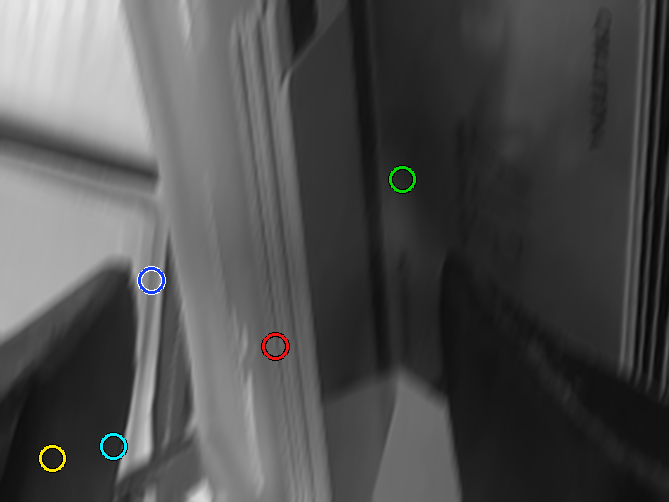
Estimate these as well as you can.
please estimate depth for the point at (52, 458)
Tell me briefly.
Roughly 9.6 cm from the viewpoint.
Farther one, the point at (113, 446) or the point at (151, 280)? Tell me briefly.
the point at (151, 280)
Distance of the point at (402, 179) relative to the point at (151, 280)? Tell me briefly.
I get 7.4 cm.
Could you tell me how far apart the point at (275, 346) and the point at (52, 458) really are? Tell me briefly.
I get 3.4 cm.
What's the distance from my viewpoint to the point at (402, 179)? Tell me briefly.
The camera is 14.6 cm from the point at (402, 179).
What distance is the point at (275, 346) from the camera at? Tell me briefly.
12.1 cm or so.
